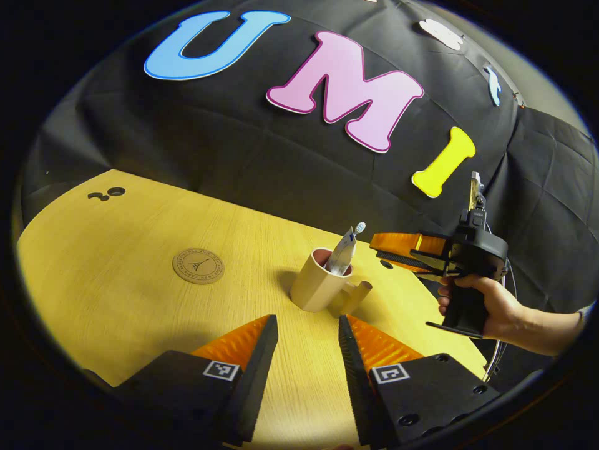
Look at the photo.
[INFO] the surface at (278, 224) depth: 60.0cm
[INFO] range to the surface at (322, 230): 68.5cm
[INFO] proximity winner the surface at (223, 297) vs the surface at (449, 134): the surface at (223, 297)
